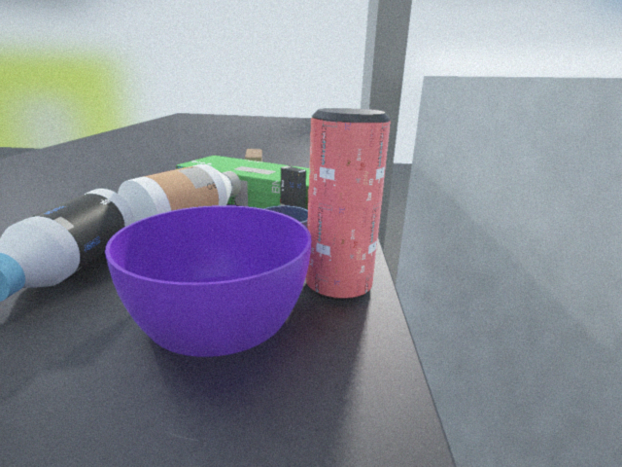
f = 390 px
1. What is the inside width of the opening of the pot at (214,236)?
12.1 cm
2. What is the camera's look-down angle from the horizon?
22 degrees
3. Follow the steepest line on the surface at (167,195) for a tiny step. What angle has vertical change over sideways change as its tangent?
56 degrees
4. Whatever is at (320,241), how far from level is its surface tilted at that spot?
90 degrees
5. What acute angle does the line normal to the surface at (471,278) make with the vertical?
90 degrees
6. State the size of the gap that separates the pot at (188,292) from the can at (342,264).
0.7 cm
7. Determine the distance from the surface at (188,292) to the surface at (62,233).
15.1 cm
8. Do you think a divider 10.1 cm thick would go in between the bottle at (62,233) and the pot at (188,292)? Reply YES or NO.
NO
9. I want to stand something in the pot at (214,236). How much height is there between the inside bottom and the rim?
5.5 cm
